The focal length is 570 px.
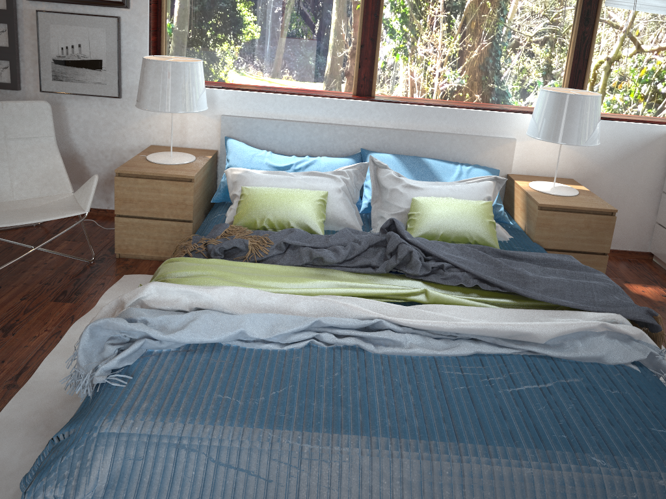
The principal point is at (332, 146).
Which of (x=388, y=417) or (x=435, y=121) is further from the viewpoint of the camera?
(x=435, y=121)

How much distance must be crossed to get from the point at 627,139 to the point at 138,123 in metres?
3.13

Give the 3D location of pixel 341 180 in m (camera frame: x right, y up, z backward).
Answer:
(0.05, -0.19, -3.14)

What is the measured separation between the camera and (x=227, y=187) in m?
3.30

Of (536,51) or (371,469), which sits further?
(536,51)

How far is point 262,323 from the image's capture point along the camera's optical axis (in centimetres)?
196

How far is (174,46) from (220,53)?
30cm

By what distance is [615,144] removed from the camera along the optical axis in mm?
3626

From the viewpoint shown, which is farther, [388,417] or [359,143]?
[359,143]

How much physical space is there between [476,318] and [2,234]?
9.10 ft

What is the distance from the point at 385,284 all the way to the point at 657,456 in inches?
40.4

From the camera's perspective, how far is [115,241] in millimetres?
3128

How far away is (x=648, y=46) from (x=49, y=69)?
3.78 meters

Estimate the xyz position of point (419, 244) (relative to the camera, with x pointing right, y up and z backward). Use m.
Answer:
(0.37, -0.42, -2.45)

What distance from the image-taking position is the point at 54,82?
3543 mm

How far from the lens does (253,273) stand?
228 cm

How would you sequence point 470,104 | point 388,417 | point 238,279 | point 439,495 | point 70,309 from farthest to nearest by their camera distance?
point 470,104 → point 70,309 → point 238,279 → point 388,417 → point 439,495

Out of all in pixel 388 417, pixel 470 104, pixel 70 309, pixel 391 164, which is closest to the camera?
pixel 388 417

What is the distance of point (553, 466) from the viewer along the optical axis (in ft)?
4.94

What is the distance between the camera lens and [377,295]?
2210mm

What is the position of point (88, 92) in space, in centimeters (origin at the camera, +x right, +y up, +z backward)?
(-153, 34, -356)

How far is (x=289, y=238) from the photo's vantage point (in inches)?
98.5

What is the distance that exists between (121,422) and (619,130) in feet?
10.7
